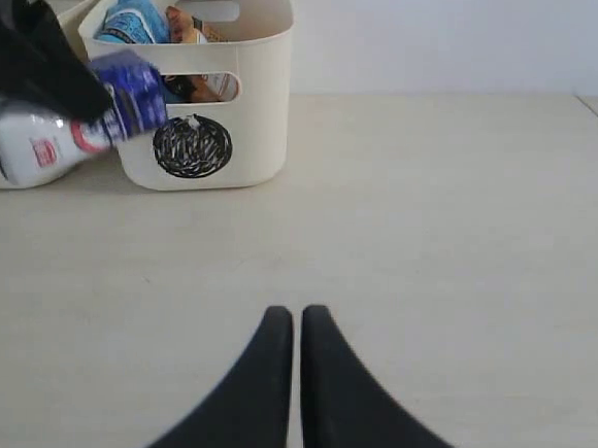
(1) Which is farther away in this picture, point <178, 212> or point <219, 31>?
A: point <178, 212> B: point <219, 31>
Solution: B
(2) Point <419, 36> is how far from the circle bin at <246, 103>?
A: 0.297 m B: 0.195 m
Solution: A
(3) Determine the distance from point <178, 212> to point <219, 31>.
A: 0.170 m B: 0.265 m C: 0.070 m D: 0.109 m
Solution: B
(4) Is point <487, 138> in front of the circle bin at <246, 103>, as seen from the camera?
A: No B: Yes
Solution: A
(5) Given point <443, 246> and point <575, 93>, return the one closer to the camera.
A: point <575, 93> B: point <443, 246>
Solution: B
